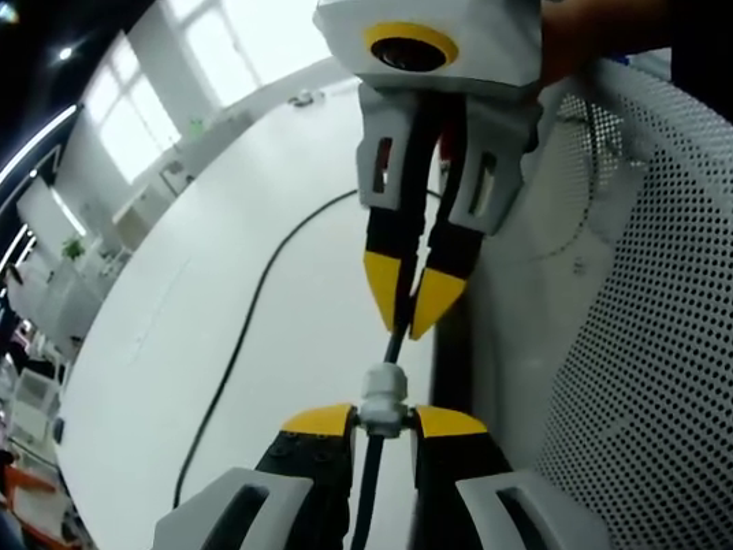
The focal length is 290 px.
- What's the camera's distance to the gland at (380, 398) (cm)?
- 11.1 cm
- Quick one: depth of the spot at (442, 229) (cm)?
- 12.2 cm
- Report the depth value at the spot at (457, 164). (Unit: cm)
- 11.5 cm
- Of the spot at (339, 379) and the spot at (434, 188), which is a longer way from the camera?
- the spot at (434, 188)
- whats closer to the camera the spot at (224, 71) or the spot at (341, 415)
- the spot at (341, 415)
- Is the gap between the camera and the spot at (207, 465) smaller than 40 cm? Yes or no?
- yes
